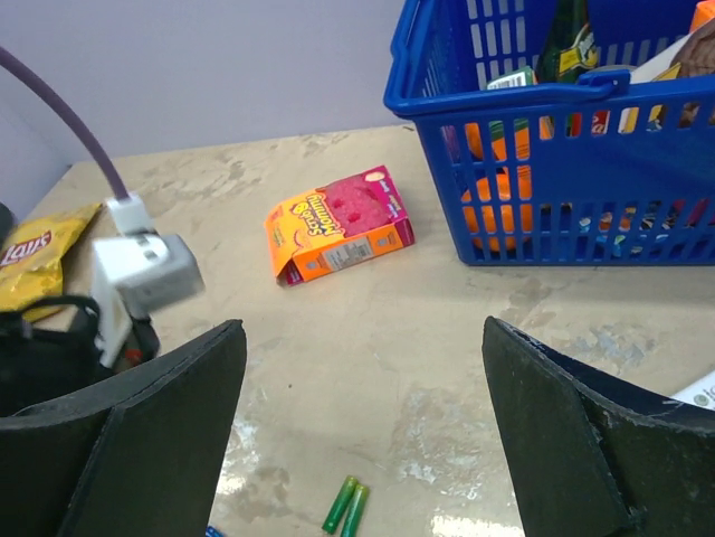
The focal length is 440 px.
> Which is nearer to us in this shot, the spot at pixel (273, 319) or the spot at pixel (350, 58)?
[A] the spot at pixel (273, 319)
[B] the spot at pixel (350, 58)
[A]
> Depth of the spot at pixel (267, 508) from the viewer?
[A] 59.0 cm
[B] 21.3 cm
[C] 12.8 cm
[D] 35.4 cm
[D]
> Range to the spot at pixel (402, 123)?
[A] 108.9 cm
[B] 64.2 cm
[B]
